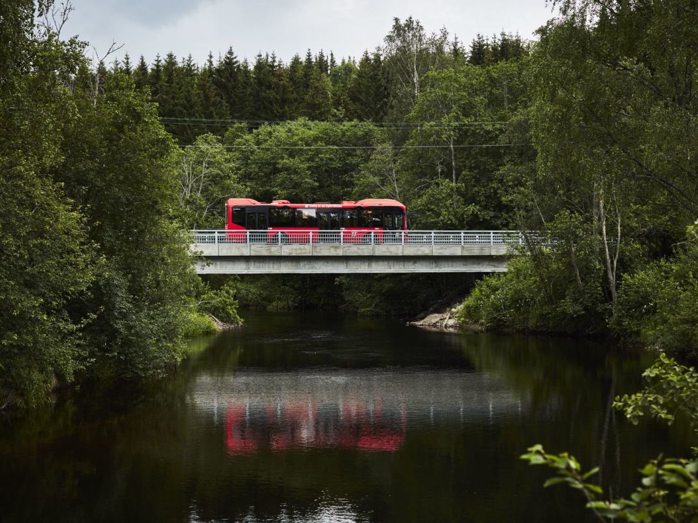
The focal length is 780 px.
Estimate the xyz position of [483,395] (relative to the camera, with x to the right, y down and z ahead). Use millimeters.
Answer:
(4205, 4195, 24260)

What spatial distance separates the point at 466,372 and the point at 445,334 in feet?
47.0

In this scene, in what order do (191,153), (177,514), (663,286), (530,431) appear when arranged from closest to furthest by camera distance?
(177,514) < (530,431) < (663,286) < (191,153)

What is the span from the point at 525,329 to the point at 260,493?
29832 mm

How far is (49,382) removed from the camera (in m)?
22.3

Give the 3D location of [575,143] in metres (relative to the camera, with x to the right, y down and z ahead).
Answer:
(6.86, -3.57, 23.55)

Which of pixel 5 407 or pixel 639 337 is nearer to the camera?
pixel 5 407

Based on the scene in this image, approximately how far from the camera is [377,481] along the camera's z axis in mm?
15352

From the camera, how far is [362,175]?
206 feet

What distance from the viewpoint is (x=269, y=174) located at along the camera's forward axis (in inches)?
2703

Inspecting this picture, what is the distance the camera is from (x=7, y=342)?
1759 centimetres

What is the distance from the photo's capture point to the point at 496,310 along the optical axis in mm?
43205

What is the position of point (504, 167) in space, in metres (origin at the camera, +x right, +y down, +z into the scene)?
(10.11, -6.12, 50.70)

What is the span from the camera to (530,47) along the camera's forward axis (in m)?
45.2

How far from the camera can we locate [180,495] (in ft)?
47.1

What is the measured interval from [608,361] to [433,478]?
1745 cm

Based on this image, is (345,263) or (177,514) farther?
(345,263)

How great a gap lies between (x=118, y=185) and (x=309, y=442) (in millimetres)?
10855

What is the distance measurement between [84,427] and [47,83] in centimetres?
944

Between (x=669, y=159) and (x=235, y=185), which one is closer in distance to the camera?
(x=669, y=159)

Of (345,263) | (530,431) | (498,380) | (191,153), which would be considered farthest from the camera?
(191,153)

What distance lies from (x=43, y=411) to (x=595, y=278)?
2611cm

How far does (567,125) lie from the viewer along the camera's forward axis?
23887mm
